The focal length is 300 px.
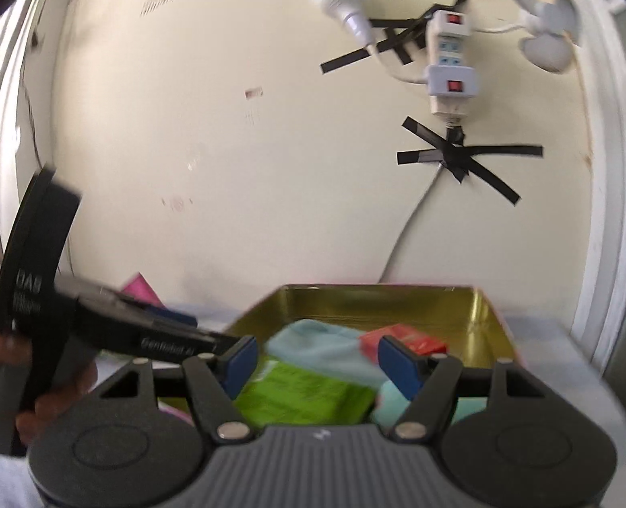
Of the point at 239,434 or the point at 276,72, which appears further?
the point at 276,72

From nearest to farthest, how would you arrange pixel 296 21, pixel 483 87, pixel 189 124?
pixel 483 87, pixel 296 21, pixel 189 124

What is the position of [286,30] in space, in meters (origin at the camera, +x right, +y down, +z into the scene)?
(-0.047, -0.374, 0.392)

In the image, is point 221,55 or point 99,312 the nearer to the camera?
point 99,312

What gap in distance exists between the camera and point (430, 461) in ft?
0.141

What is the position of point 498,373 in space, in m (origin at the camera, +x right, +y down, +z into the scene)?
(0.056, 0.035, 0.072)

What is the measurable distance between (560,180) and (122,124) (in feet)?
2.648

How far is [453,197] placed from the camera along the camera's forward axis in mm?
353

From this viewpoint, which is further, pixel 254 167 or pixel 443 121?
pixel 254 167

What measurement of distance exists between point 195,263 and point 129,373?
49.4 cm

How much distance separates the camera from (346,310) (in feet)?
1.139

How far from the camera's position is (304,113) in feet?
1.373

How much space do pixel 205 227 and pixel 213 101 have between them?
0.230 meters

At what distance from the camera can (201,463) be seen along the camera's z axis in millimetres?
44

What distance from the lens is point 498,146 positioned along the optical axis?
1.003 ft

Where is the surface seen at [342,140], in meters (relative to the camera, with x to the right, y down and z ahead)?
(0.042, -0.165, 0.408)

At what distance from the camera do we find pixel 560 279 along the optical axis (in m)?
0.318

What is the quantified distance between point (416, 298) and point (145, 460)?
1.051 ft

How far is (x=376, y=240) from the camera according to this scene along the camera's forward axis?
43.1cm

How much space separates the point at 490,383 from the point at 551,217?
36.5cm

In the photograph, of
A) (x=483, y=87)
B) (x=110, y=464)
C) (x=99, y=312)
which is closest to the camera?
(x=110, y=464)

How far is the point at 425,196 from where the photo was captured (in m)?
0.368

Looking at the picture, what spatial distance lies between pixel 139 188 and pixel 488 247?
640 millimetres
